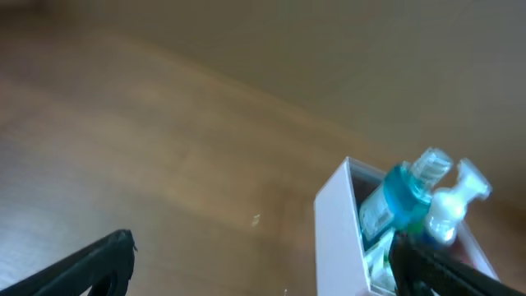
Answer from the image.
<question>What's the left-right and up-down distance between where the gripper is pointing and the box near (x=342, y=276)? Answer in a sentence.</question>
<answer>Shift 8.4 cm right and 17.2 cm down.</answer>
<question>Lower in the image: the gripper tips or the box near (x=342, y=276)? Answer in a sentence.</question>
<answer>In the image, the box near (x=342, y=276) appears lower than the gripper tips.</answer>
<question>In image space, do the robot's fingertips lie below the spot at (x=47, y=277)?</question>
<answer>No.</answer>
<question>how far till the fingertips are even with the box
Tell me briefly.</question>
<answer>Around 12.1 cm to go.</answer>
